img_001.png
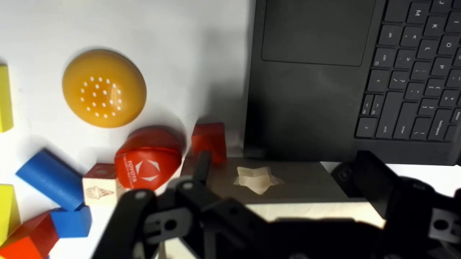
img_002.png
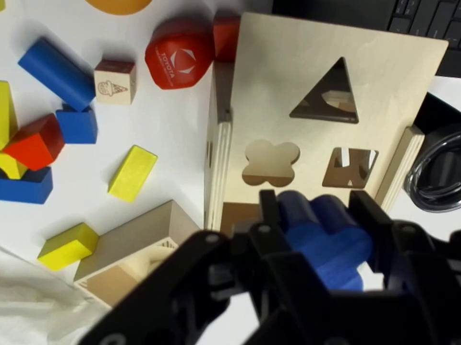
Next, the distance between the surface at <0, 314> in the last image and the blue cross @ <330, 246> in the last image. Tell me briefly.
Somewhere around 45.1 centimetres.

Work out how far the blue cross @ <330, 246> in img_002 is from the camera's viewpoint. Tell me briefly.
The camera is 13.4 centimetres from the blue cross @ <330, 246> in img_002.

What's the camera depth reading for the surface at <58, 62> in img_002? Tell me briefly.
I'd say 30.6 centimetres.

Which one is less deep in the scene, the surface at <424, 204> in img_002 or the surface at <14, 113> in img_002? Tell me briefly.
Pretty sure it's the surface at <424, 204> in img_002.

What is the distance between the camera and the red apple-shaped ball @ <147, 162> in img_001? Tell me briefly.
Estimated at 21.8 centimetres.

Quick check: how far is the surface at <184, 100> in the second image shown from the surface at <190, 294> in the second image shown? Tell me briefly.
Roughly 27.6 centimetres in a straight line.

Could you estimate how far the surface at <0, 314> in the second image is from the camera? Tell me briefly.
Roughly 43.1 centimetres from the viewpoint.

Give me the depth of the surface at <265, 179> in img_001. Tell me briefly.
Around 22.8 centimetres.

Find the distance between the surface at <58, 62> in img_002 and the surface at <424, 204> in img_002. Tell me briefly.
That's roughly 31.9 centimetres.

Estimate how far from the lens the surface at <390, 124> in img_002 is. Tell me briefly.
Roughly 23.2 centimetres.

